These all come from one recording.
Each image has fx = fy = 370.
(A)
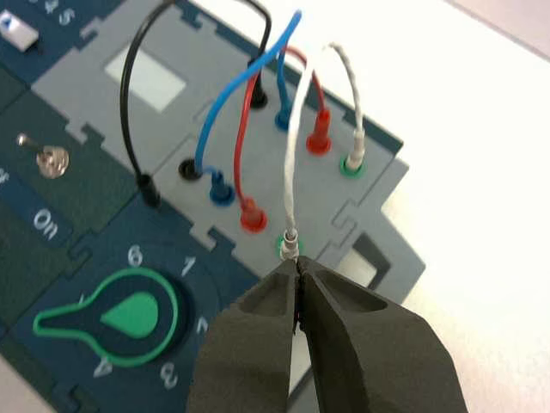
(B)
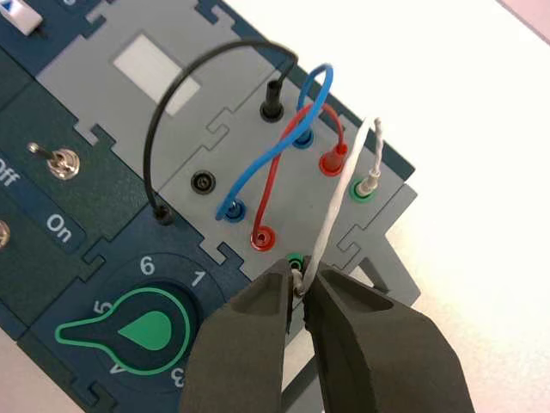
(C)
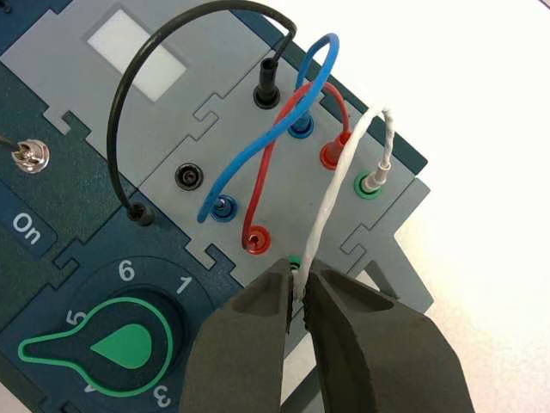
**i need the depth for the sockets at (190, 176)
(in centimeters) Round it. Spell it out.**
eighteen centimetres

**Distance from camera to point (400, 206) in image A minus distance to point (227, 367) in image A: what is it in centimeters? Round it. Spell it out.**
twenty-two centimetres

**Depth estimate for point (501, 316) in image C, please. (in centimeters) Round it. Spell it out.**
twenty-seven centimetres

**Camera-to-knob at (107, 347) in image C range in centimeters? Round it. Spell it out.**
fifteen centimetres

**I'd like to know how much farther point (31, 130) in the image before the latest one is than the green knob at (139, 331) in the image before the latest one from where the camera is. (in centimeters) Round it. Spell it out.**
three centimetres

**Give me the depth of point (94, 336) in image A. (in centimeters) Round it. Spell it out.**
sixteen centimetres

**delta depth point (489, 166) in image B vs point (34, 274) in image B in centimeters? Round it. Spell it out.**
ten centimetres

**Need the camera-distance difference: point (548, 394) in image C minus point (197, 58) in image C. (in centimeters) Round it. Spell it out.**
eight centimetres

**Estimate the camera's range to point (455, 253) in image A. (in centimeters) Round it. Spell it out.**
twenty-eight centimetres

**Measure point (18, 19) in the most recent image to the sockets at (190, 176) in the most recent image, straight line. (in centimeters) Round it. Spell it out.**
twelve centimetres

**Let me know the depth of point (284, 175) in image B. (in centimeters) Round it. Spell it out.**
twenty-one centimetres

